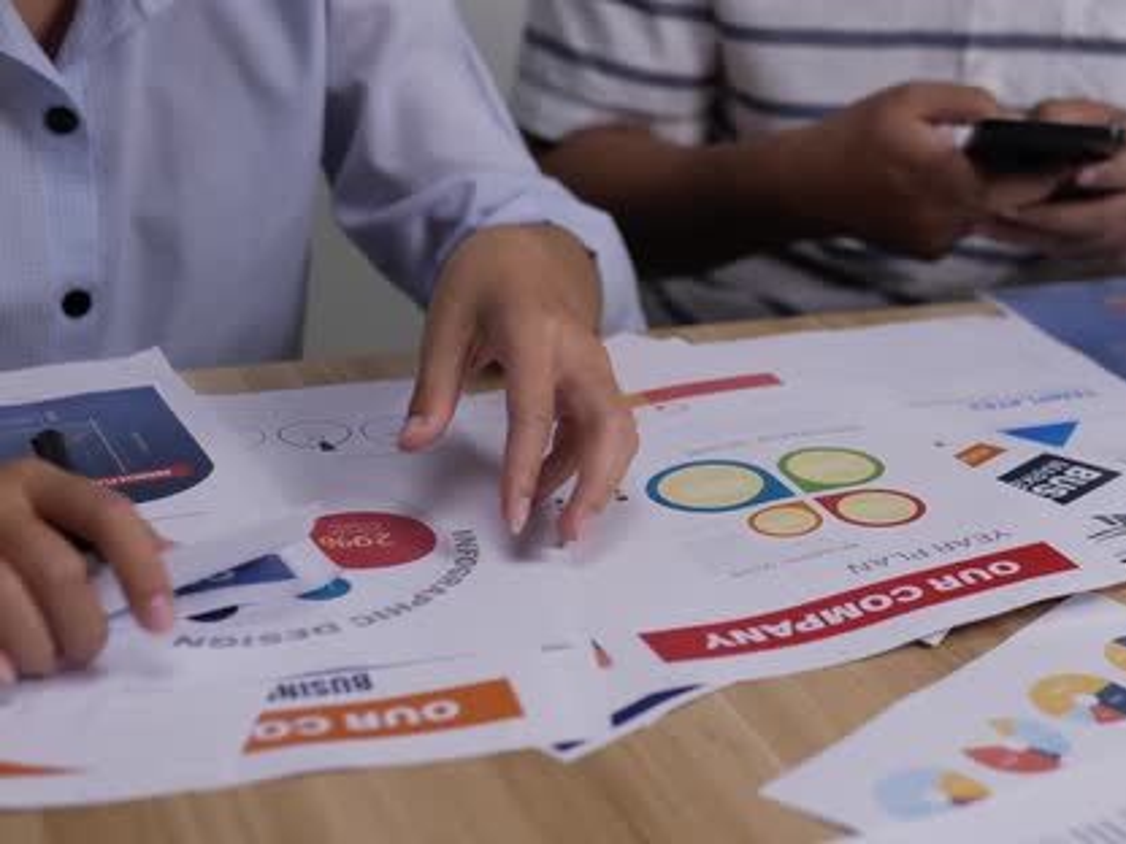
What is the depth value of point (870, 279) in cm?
Approximately 215 centimeters
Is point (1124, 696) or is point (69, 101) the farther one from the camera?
Point (69, 101)
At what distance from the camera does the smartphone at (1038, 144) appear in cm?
Approximately 182 centimeters
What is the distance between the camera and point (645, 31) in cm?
Approximately 209 centimeters
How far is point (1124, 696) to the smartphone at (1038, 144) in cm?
Approximately 59 centimeters
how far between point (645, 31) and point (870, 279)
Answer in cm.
Approximately 27 centimeters
